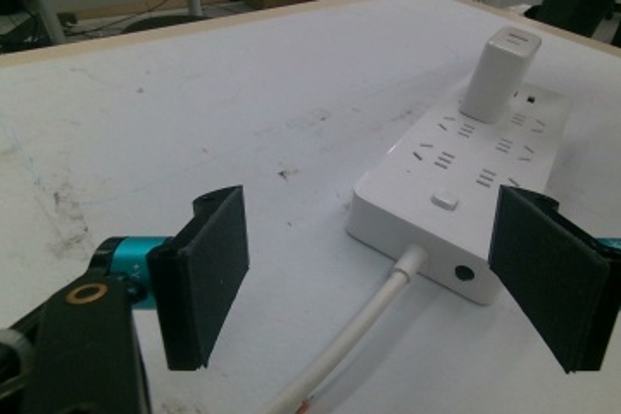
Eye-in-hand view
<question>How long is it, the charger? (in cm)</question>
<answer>6.4</answer>
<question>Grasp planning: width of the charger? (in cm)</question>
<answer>2.8</answer>
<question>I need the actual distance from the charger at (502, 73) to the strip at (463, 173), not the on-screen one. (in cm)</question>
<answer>7.6</answer>
